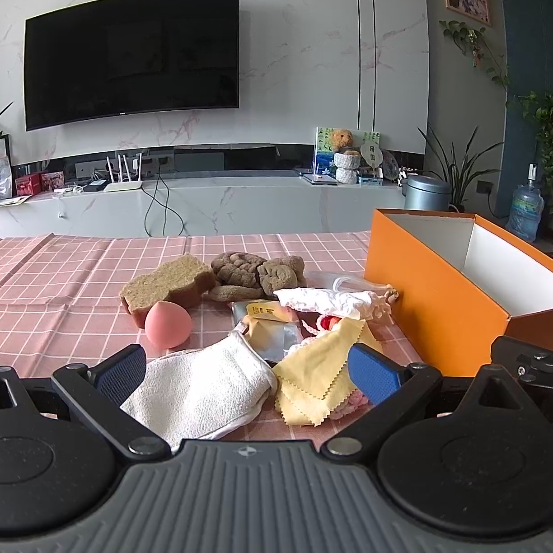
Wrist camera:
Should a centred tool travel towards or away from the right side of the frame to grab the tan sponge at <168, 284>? Away from.
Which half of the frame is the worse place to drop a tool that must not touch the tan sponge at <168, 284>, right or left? Left.
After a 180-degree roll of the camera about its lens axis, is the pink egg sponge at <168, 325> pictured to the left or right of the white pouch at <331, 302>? Right.
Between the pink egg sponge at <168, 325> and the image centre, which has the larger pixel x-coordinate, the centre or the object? The centre.
